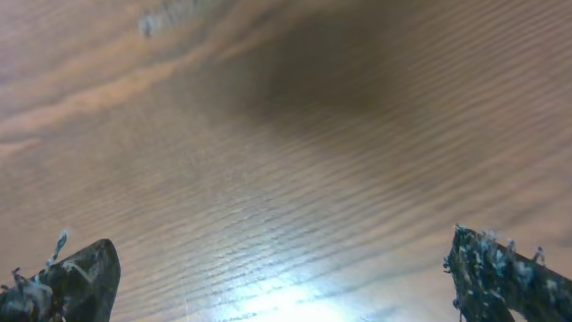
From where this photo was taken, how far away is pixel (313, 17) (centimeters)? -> 20.6
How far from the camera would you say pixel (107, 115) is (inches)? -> 8.7
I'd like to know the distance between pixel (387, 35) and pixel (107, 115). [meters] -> 0.191
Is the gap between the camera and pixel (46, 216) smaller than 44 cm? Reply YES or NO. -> YES.
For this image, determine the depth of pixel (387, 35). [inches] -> 7.9
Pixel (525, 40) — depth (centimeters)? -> 19.3
